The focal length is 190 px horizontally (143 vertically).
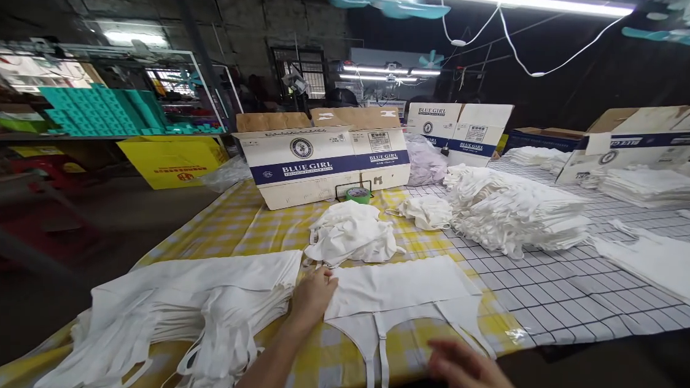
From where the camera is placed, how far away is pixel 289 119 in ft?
2.388

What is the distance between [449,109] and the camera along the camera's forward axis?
39.38 inches

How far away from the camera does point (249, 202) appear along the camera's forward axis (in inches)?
33.26

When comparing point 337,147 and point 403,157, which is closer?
point 337,147

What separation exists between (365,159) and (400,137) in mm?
214

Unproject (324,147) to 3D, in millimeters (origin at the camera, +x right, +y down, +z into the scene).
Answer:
(-71, -233, 733)

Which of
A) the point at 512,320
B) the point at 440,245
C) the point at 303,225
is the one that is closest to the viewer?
the point at 512,320

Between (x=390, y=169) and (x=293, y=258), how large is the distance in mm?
574

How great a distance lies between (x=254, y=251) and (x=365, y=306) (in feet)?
1.142

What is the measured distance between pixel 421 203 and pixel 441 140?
77.8 centimetres

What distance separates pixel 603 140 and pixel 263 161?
139.9 centimetres

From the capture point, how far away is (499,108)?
80.1 centimetres

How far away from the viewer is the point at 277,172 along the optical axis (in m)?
0.724

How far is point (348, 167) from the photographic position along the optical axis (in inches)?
30.20

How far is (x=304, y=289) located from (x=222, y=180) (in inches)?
32.83

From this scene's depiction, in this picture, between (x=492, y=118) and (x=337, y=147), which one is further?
(x=492, y=118)

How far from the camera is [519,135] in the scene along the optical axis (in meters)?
1.941

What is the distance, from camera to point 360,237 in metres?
0.511

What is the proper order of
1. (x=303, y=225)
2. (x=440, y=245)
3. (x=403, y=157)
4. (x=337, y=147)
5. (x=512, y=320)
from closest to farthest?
(x=512, y=320), (x=440, y=245), (x=303, y=225), (x=337, y=147), (x=403, y=157)

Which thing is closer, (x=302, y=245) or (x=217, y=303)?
(x=217, y=303)

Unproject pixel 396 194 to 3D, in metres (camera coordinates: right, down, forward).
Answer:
(0.230, 0.001, 0.824)

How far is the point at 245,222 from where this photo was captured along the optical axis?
0.725m

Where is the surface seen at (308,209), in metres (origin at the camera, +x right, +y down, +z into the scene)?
(-0.129, 0.077, 0.766)
